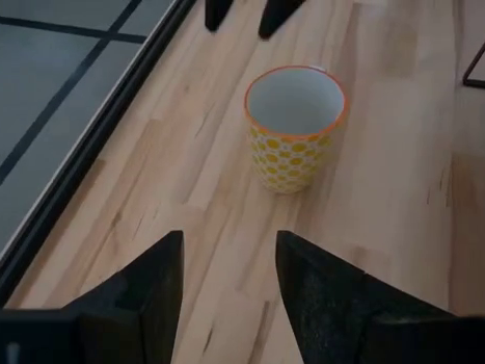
State the up/down offset of the yellow patterned mug from the gripper's pointing line in the gripper's own frame. Tell me briefly.
Answer: Roughly 22 mm up.
how far do I still have to push forward to be even with the yellow patterned mug
Tell me briefly.
Answer: 236 mm ahead.
Which side would I find the yellow patterned mug on relative to my fingers, left or right? Tell me briefly.
Answer: It's right for the yellow patterned mug.
